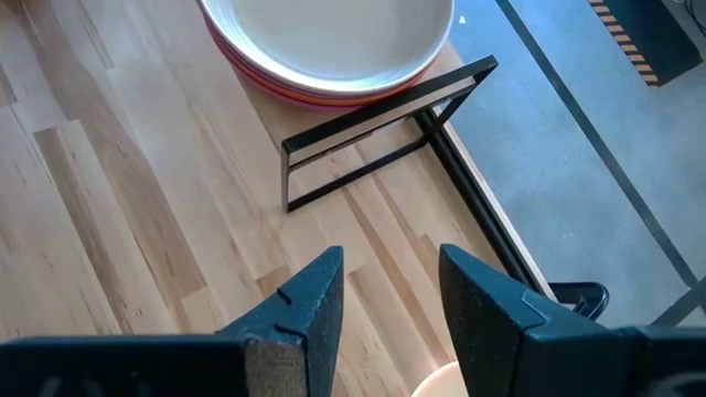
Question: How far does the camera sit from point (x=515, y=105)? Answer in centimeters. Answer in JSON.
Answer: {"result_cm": 165.6}

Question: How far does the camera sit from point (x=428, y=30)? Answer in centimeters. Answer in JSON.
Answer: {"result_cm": 29.8}

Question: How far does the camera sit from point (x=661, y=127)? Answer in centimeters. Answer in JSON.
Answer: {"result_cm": 183.9}

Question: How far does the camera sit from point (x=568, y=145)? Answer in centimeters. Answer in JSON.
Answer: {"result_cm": 166.8}

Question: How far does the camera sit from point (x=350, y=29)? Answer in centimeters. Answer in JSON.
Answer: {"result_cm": 29.0}

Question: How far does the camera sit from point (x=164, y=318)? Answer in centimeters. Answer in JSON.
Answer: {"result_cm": 36.2}

